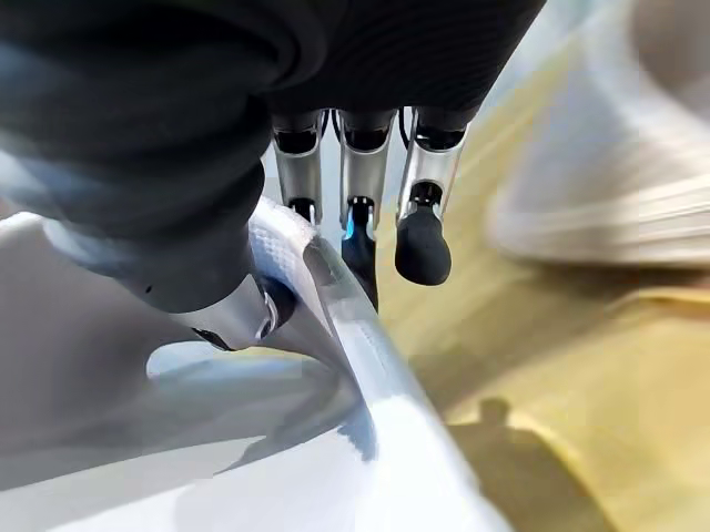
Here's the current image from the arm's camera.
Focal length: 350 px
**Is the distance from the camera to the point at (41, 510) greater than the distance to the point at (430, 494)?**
yes

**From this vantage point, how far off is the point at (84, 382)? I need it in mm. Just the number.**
148

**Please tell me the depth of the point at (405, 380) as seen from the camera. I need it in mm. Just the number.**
77

